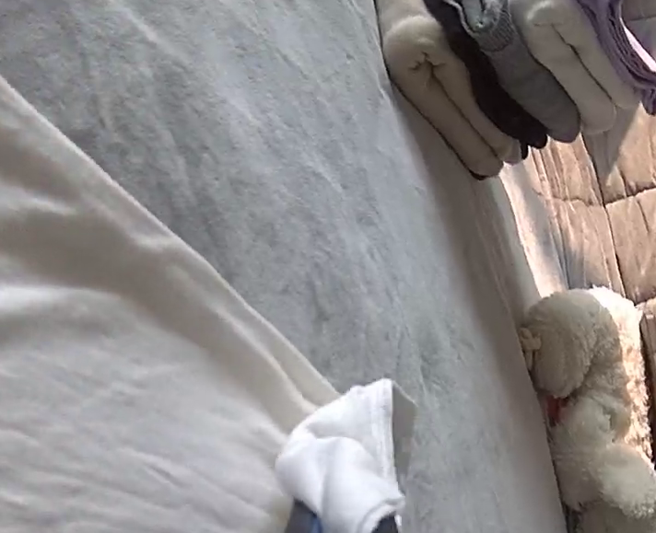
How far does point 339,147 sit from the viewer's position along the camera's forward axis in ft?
1.103

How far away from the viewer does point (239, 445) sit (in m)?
0.186

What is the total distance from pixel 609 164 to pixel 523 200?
21.9cm

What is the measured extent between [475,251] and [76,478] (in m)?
0.435

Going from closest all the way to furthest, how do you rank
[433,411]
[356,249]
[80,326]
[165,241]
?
1. [80,326]
2. [165,241]
3. [356,249]
4. [433,411]

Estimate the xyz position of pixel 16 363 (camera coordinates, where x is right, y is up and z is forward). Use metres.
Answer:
(-0.063, -0.018, 0.128)

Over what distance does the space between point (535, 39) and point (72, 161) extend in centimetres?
39.7

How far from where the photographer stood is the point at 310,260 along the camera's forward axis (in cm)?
26.6

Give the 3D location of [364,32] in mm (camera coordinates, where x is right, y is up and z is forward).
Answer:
(24, 161, 453)

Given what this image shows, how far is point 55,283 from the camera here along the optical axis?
14.5 centimetres

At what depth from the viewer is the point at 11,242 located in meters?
0.136

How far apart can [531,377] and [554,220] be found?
29.2 cm

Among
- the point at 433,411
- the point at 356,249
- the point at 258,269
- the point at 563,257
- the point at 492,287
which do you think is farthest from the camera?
the point at 563,257

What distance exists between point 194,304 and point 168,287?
0.036 feet

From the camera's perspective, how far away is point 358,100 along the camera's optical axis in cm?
39.3

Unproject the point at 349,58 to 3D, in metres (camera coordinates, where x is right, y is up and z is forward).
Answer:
(0.013, 0.125, 0.398)

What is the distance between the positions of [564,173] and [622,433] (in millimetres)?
383

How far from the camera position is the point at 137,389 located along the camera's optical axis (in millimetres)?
158

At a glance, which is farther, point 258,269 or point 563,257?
point 563,257

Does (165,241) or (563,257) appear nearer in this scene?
(165,241)

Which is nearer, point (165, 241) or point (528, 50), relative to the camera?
point (165, 241)

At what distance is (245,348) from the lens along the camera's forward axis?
7.82 inches

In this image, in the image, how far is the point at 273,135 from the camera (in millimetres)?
270
